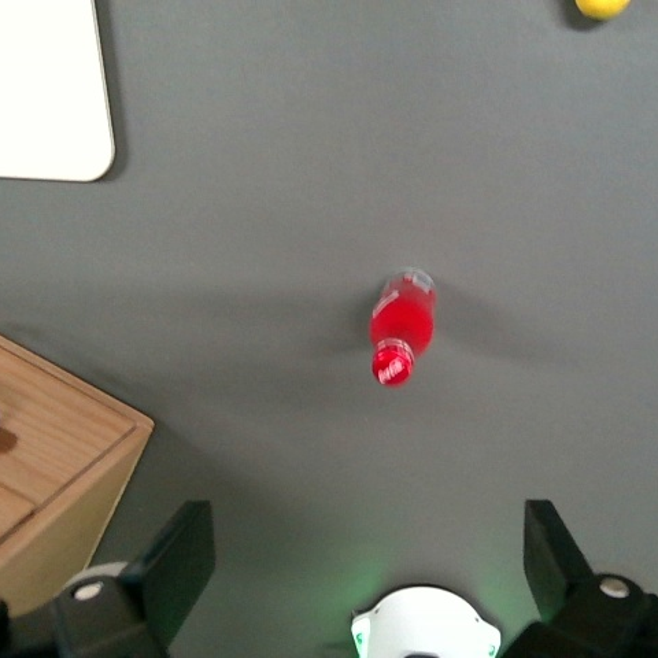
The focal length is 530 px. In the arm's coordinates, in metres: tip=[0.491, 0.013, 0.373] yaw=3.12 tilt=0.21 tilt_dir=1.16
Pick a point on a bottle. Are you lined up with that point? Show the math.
Bottle: pixel (403, 315)
Spot straight below the gripper: (418, 258)
Offset right in the picture ≈ -0.005 m
Offset up in the picture ≈ -0.017 m
Picture right, in the arm's axes = (cos(yaw), sin(yaw)) = (cos(3.12), sin(3.12)) = (-1.000, 0.022)
Picture up, in the arm's axes = (-sin(yaw), cos(yaw)) = (-0.022, -1.000)
Move = offset right * picture right + offset up * picture up = -0.005 * (-1.000, 0.022) + (-0.017) * (-0.022, -1.000) = (0.005, 0.017) m
New position = tip + move = (0.491, 0.013) + (0.005, 0.017) = (0.496, 0.030) m
Distance to move = sqrt(0.005^2 + 0.017^2) = 0.018 m
Lined up (within 0.02 m)? 0.018 < 0.02, so yes
